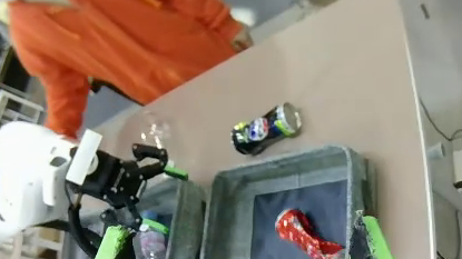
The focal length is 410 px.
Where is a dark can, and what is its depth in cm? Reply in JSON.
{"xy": [266, 127], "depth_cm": 73.4}
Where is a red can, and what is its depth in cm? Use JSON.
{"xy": [308, 240], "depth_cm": 58.5}
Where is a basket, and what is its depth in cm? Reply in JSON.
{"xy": [225, 231], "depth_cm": 72.8}
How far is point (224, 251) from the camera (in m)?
0.715
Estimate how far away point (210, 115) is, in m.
0.949
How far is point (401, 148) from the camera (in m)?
0.573
